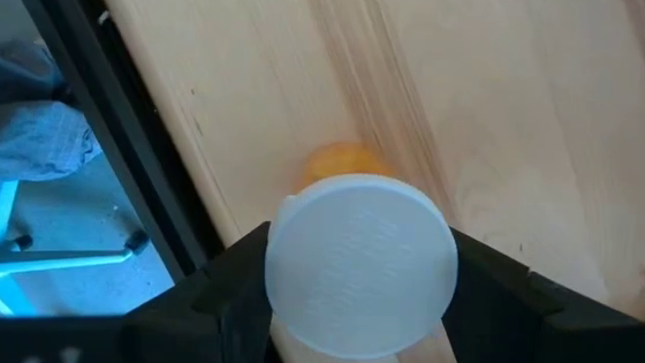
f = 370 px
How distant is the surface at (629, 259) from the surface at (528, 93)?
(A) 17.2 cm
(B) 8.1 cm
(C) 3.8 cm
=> B
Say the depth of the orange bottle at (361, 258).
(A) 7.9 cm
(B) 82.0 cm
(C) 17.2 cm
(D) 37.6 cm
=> A
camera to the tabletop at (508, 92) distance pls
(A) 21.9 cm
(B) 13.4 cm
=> B
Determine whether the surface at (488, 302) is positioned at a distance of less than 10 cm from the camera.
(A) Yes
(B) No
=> A
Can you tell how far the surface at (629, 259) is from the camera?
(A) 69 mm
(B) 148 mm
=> B
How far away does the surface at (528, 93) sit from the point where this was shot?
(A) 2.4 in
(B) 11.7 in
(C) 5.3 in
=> C
